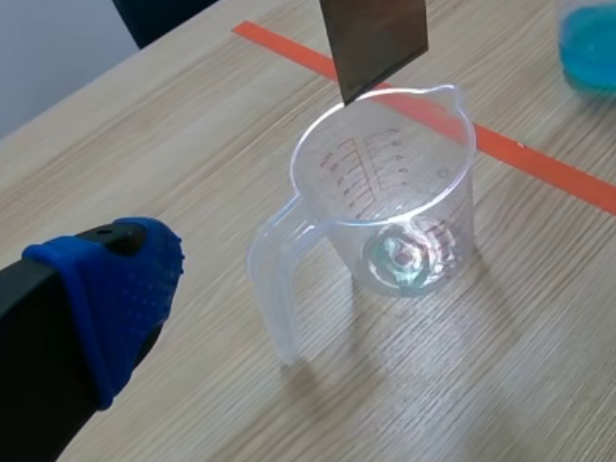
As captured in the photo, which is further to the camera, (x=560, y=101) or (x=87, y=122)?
(x=87, y=122)

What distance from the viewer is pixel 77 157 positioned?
529mm

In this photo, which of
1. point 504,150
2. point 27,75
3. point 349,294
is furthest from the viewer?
point 27,75

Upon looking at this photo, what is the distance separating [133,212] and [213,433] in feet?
0.644

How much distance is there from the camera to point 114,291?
0.323ft

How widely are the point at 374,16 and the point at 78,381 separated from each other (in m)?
0.191

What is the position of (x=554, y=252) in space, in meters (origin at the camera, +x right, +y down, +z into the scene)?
(0.140, 0.013, 0.335)

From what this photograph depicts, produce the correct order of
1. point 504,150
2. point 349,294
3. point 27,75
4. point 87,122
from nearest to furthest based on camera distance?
point 349,294 < point 504,150 < point 87,122 < point 27,75

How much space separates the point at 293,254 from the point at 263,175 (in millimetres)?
154

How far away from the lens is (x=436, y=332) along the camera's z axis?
328mm

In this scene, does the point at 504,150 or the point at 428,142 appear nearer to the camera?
the point at 428,142

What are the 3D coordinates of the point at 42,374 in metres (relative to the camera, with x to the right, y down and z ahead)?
(-0.034, 0.019, 0.083)

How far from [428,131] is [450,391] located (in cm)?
13.8

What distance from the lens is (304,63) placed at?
52.7 cm

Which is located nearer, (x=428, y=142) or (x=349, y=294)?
(x=428, y=142)

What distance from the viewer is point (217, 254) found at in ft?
1.351

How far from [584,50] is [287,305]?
26.0 cm

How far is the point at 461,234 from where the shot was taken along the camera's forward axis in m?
0.318

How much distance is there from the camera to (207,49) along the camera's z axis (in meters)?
0.587

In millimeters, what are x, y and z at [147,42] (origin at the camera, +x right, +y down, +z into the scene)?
(-171, -202, 672)

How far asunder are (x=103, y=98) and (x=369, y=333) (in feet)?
1.218

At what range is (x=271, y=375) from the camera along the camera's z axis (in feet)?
1.120

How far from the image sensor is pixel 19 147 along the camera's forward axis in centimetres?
56.4
